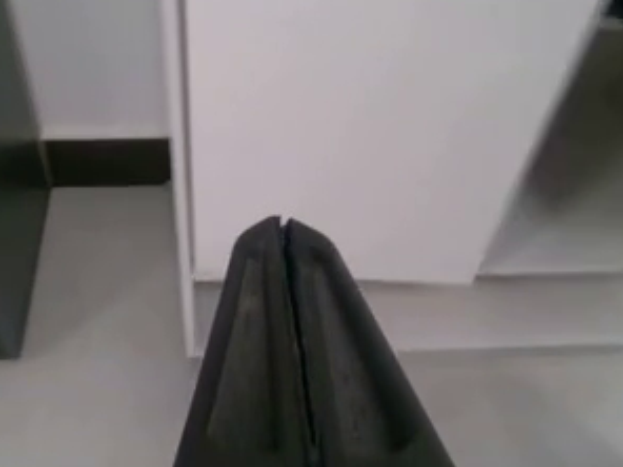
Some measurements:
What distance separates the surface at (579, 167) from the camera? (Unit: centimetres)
71.0
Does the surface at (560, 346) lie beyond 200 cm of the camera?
No.
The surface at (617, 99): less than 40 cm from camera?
No.
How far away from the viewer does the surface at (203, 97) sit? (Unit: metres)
0.445
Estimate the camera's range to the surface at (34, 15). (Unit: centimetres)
66.6
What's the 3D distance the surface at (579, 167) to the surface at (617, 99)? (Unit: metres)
0.110
